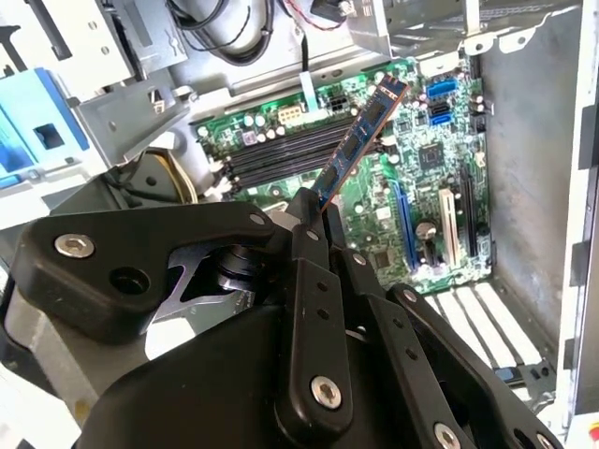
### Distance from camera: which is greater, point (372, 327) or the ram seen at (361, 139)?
ram seen at (361, 139)

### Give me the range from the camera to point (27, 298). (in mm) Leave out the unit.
66

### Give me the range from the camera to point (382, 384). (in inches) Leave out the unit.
3.1

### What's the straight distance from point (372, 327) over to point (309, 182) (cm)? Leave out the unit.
26.5

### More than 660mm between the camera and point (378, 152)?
no

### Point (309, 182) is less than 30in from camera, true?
yes

